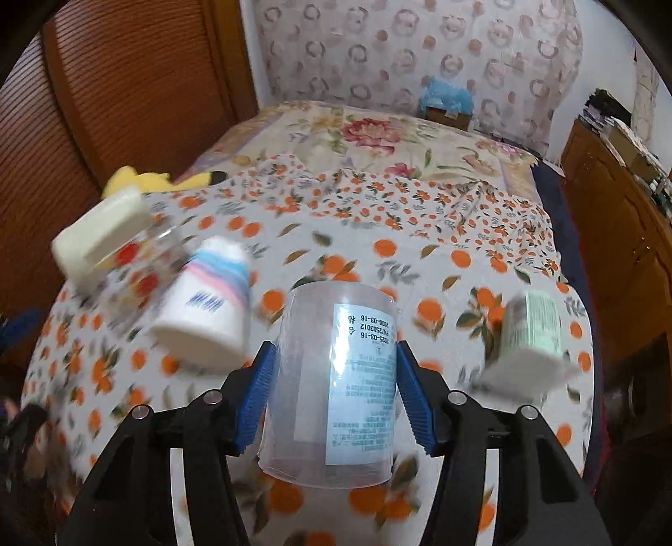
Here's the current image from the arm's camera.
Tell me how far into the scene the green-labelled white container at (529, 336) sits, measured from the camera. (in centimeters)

Roughly 12.4 centimeters.

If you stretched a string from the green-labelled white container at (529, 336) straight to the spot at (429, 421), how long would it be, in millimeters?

About 107 millimeters apart.

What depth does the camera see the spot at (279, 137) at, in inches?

About 35.3 inches from the camera.

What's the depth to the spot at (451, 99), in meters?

Depth: 1.276 meters.

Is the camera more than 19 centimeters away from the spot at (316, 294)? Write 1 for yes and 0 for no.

0

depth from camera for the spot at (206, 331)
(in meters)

0.133 meters from the camera.

